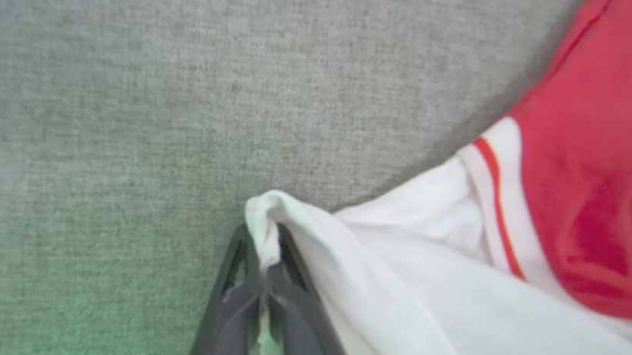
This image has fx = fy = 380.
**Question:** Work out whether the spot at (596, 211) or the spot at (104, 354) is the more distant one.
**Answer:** the spot at (596, 211)

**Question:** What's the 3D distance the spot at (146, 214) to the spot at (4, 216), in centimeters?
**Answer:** about 3.4 centimeters

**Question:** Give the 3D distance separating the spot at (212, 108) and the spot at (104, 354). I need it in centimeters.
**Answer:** about 7.0 centimeters

